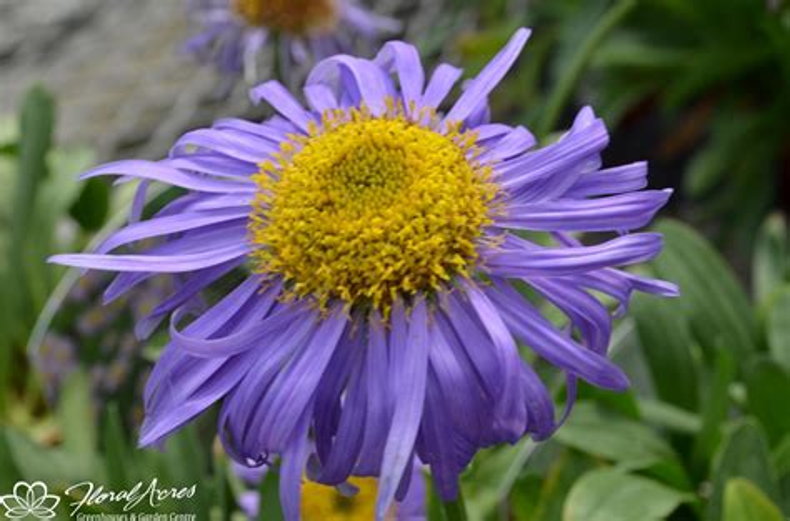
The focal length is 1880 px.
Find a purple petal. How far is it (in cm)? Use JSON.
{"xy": [407, 398], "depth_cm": 12.6}
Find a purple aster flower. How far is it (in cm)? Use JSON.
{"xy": [340, 498], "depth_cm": 16.0}
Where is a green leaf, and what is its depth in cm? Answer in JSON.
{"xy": [707, 290], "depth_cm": 20.6}
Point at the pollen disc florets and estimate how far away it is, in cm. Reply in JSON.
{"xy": [370, 208], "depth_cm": 13.7}
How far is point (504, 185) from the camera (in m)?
0.140
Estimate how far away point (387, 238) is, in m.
0.135
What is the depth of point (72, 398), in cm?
22.4
